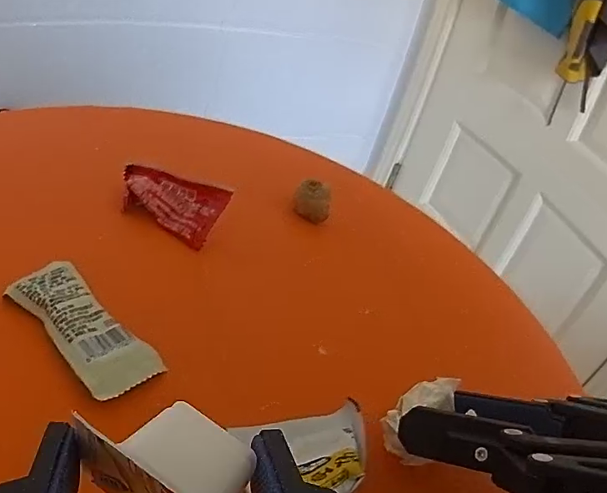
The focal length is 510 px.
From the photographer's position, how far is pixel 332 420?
0.257m

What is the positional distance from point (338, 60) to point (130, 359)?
3.180 ft

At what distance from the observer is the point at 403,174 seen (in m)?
1.381

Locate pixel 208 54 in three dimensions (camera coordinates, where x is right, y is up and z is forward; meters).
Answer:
(-0.169, 0.382, 0.971)

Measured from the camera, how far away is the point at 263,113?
3.650 feet

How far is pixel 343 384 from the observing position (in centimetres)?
27.8

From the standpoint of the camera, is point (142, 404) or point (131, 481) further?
point (142, 404)

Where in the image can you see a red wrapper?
(174,203)

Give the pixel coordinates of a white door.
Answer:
(578, 162)

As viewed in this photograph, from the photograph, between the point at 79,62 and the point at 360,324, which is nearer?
the point at 360,324

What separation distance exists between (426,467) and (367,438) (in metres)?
0.037

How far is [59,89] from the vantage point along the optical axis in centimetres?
89.7

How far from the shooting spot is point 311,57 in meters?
1.055

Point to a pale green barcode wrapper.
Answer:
(82, 329)

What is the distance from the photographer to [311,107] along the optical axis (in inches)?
44.99

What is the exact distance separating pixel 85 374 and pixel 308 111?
3.261ft

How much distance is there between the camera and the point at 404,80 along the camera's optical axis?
117.4 cm

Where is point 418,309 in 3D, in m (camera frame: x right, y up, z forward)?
(0.078, -0.040, 0.341)

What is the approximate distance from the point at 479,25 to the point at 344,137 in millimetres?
446

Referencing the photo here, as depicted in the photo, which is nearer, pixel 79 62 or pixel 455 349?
pixel 455 349
